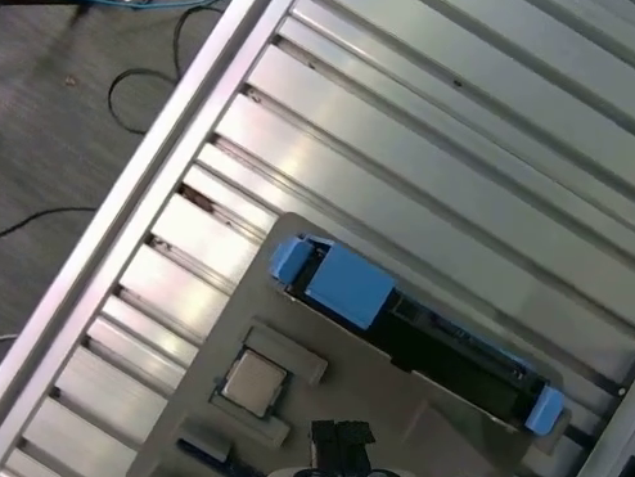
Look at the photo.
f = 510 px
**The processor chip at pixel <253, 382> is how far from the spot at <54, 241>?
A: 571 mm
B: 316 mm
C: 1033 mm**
C

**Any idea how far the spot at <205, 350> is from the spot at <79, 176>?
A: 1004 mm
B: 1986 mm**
A

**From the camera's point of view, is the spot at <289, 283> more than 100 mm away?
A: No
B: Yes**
B

